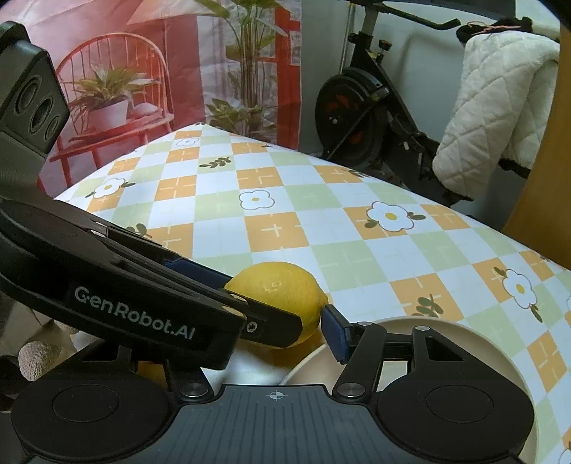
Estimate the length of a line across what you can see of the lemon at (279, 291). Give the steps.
Physical size ≈ 5.1 cm
Edge pixels: (250, 266), (318, 325)
Apparent size = √((318 − 250)² + (325 − 266)²) = 90 px
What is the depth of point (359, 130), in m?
1.026
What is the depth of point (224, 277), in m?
0.171
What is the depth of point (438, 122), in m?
0.910
